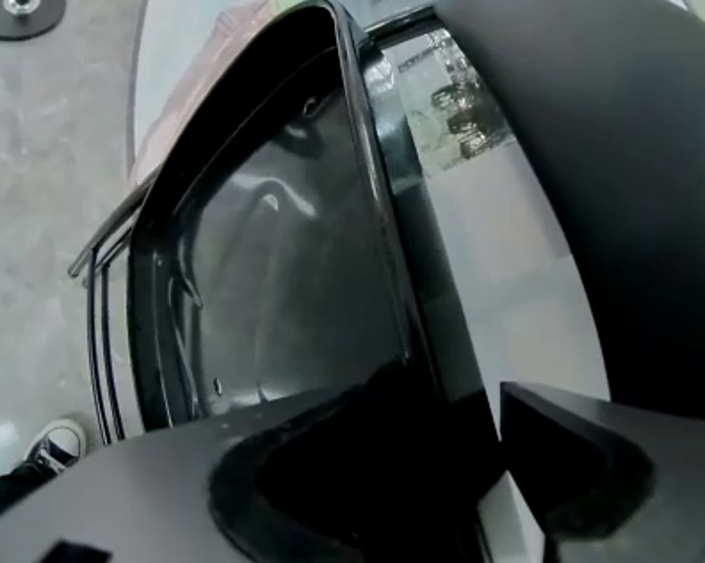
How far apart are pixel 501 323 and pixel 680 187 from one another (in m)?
0.157

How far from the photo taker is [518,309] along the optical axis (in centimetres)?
18.2

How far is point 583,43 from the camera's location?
7.9cm

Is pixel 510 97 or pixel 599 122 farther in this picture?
pixel 510 97

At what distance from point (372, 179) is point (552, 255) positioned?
0.500 feet

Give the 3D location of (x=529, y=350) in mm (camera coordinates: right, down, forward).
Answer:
(137, 59, 182)

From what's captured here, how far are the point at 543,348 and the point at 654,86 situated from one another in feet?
0.651

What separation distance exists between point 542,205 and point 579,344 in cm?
11.5

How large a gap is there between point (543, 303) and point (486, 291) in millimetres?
46

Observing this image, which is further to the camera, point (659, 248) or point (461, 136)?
point (461, 136)

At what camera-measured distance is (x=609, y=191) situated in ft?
0.281

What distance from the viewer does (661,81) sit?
0.188ft

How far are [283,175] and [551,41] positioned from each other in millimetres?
200

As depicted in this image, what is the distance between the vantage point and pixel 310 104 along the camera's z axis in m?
0.178

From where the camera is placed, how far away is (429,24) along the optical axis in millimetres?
135

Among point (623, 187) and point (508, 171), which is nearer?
point (623, 187)

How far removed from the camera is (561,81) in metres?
0.091

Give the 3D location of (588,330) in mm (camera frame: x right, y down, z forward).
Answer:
(176, 44, 154)

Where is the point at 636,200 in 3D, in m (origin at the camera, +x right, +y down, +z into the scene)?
(0.131, -0.037, 0.077)

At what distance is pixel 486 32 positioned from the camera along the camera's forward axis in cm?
11.0

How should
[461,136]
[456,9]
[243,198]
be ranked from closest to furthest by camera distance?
[456,9] → [461,136] → [243,198]

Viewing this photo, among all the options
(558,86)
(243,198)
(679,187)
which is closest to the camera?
(679,187)

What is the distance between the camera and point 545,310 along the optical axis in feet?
0.559
